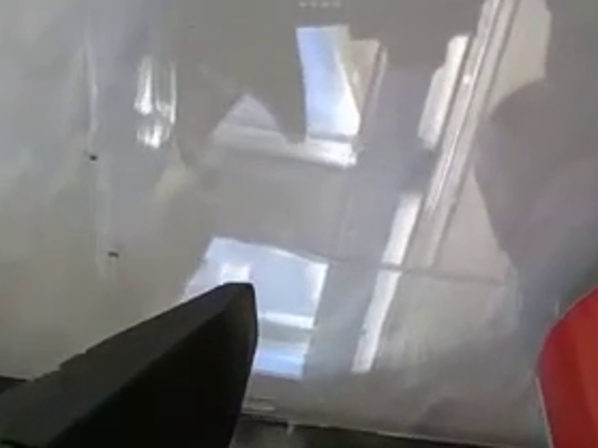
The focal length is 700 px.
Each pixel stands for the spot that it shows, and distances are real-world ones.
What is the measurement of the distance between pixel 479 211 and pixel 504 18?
42 millimetres

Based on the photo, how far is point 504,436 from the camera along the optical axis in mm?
183

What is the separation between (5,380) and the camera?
0.18 metres

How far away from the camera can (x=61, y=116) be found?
0.14 meters

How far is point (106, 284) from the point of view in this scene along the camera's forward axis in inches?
6.47

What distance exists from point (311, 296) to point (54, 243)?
55 mm

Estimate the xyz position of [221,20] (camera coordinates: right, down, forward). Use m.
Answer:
(-0.013, -0.036, 0.127)

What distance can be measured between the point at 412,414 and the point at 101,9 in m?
0.12

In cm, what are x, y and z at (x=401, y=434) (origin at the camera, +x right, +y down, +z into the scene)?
(2.8, 5.6, 18.5)

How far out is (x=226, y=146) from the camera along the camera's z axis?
0.464 ft

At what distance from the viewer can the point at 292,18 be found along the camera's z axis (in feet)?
0.41

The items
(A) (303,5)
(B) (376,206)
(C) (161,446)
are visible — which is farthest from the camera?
(B) (376,206)

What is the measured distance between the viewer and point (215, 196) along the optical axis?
0.15 metres

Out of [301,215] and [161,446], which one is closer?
[161,446]

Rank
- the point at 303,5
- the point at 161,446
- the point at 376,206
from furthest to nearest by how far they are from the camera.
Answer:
the point at 376,206 → the point at 303,5 → the point at 161,446

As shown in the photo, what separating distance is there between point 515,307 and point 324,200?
5.3 centimetres

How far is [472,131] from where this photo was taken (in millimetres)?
134

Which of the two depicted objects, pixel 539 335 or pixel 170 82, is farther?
pixel 539 335

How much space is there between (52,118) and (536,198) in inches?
3.82

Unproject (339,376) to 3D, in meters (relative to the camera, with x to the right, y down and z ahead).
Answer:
(0.011, 0.038, 0.175)

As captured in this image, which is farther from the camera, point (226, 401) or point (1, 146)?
point (1, 146)

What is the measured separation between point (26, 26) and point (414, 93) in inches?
2.76

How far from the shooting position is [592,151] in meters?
0.13
